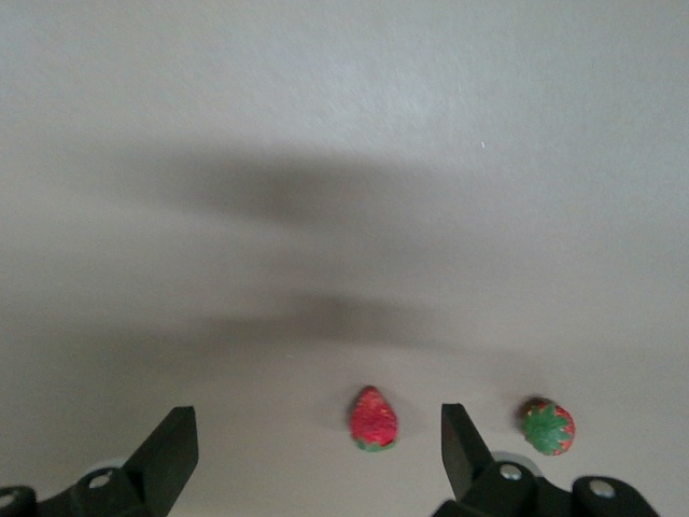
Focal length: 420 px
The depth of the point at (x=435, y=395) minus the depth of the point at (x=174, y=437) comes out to 148mm.
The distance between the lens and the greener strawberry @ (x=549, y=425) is 257mm.
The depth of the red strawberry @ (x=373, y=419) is 258mm.
